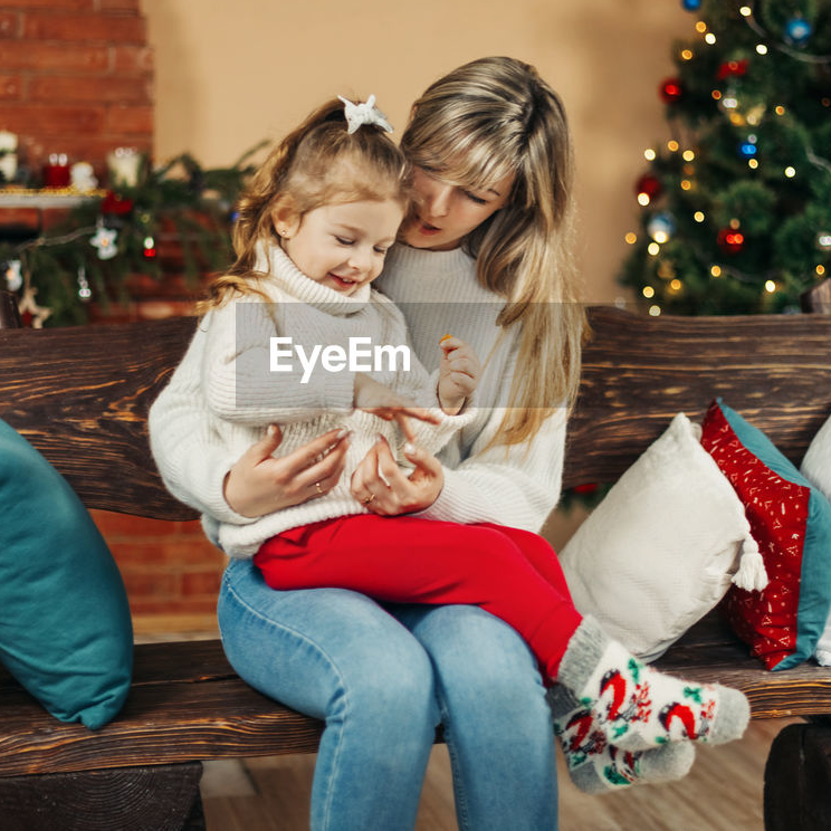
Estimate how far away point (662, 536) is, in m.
1.64
